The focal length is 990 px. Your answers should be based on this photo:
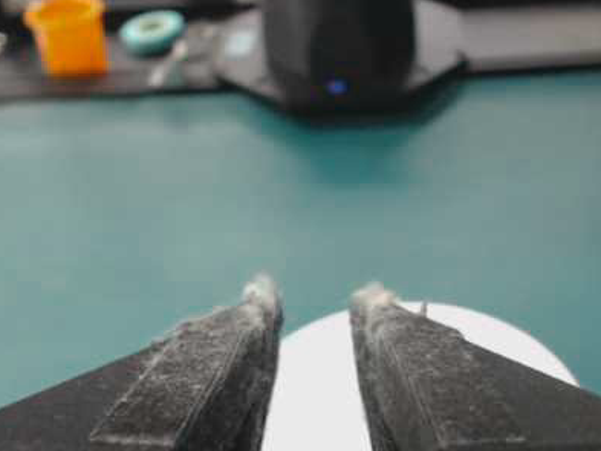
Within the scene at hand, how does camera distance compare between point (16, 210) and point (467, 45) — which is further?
point (467, 45)

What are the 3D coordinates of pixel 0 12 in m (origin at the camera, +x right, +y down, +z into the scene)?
(-0.287, -0.203, 0.970)

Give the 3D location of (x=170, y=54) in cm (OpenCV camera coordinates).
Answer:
(-11.5, -15.2, 89.3)

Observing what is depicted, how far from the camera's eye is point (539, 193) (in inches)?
26.63

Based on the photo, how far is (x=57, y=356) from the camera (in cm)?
57.8

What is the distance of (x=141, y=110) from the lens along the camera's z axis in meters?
0.819

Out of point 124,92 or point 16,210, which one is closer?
point 16,210

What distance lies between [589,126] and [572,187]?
0.087 metres

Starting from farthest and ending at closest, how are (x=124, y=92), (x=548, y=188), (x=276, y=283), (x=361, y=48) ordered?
(x=124, y=92)
(x=361, y=48)
(x=548, y=188)
(x=276, y=283)

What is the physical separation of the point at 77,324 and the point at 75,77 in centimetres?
32.3

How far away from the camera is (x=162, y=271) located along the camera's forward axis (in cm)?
63.7

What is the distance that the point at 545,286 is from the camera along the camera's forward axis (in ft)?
1.950

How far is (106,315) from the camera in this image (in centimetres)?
60.5

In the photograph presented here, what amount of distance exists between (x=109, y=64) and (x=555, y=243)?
445 mm

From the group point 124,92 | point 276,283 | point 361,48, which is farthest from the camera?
point 124,92

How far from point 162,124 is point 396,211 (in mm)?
225

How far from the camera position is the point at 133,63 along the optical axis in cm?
88.5

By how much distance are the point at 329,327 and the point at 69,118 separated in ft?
1.359

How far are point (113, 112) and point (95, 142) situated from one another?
0.049 metres

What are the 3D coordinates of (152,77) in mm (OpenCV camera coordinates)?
(-123, -123, 839)

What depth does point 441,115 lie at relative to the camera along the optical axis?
30.54 inches

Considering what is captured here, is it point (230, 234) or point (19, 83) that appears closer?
point (230, 234)

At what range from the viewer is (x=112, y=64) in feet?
2.910
